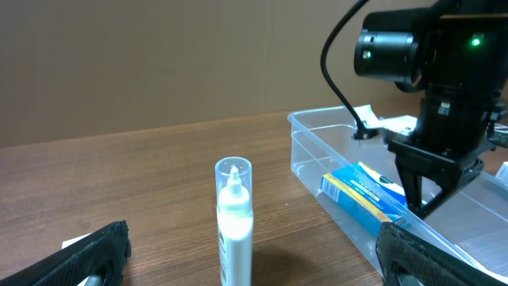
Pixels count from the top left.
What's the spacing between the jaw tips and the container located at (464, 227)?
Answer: Approximately 0.337 m.
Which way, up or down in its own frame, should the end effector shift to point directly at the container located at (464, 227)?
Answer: Down.
